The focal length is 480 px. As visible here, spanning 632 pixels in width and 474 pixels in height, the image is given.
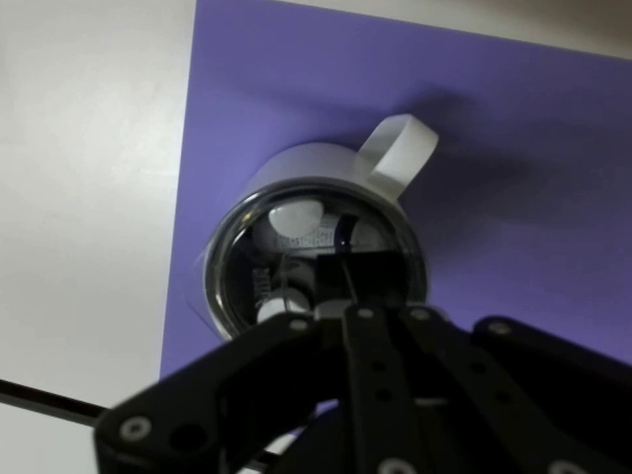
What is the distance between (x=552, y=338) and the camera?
0.402 feet

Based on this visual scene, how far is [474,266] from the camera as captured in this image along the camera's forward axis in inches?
11.25

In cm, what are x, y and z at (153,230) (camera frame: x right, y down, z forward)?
(-9.8, -0.4, 28.3)

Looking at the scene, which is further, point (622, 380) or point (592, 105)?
point (592, 105)

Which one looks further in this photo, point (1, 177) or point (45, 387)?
point (45, 387)

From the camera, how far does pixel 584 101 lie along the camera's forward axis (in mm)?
255

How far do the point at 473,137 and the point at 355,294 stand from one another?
152 millimetres

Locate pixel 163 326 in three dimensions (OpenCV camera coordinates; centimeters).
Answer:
(-9.8, 5.7, 30.3)

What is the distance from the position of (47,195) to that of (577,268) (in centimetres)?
31.0

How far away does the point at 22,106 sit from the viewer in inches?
10.28

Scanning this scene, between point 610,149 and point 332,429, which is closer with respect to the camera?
point 332,429

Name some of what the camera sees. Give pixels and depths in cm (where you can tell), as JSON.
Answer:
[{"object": "purple mat", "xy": [565, 243], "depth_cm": 27.9}, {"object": "white mug", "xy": [303, 163]}, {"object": "handle", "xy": [408, 154], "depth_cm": 18.5}, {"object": "desk", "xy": [72, 230], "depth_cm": 28.5}]

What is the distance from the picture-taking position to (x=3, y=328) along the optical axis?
1.013 ft

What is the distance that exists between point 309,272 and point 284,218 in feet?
0.09

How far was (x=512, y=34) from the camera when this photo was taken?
0.24m

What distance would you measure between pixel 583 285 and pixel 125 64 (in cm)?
28.3

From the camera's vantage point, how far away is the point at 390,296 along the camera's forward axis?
0.15m

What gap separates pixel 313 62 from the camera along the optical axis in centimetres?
24.9
